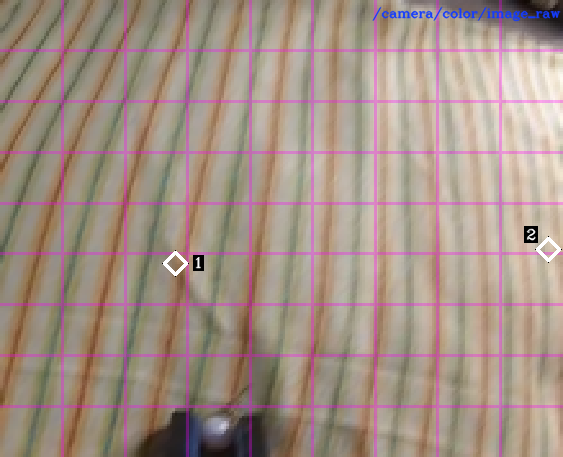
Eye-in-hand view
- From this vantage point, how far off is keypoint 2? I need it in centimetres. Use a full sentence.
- Keypoint 2 appears at a camera distance of 16.6 centimetres.
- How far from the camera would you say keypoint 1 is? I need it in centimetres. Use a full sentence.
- The range from the camera to keypoint 1 is 12.9 centimetres.
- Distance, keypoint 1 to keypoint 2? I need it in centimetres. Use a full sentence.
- The distance of keypoint 1 from keypoint 2 is about 12.8 centimetres.
